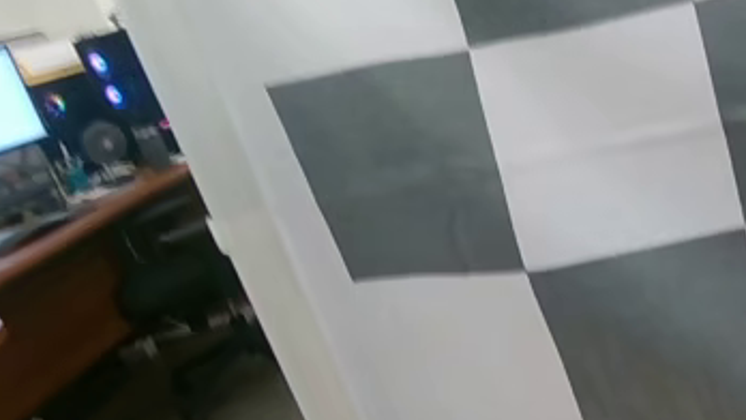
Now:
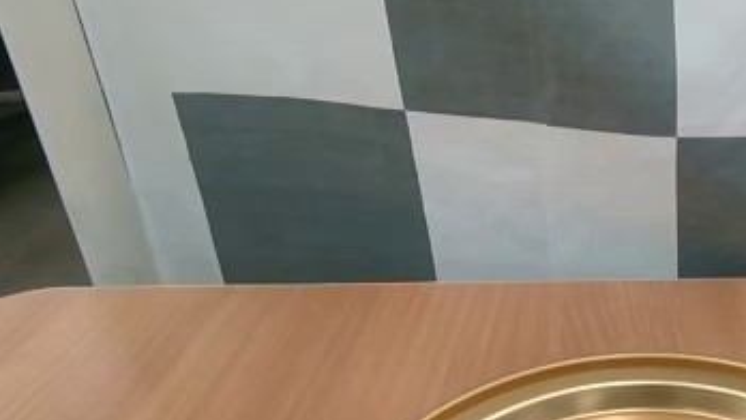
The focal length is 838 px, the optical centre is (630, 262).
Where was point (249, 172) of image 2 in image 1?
out of view
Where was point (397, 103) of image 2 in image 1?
out of view
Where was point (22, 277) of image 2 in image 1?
out of view
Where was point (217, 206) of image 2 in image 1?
out of view
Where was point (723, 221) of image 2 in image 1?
out of view
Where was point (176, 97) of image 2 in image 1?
out of view
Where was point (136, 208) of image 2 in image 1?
out of view
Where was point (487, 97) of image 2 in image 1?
out of view
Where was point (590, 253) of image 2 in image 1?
out of view
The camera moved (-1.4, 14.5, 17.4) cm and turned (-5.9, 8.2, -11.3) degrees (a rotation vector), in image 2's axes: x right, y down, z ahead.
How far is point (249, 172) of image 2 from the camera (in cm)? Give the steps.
Match in image 1: out of view, so can't triangulate
Estimated depth ~ 51.6 cm
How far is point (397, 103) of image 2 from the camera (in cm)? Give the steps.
Match in image 1: out of view, so can't triangulate
Estimated depth ~ 47.1 cm
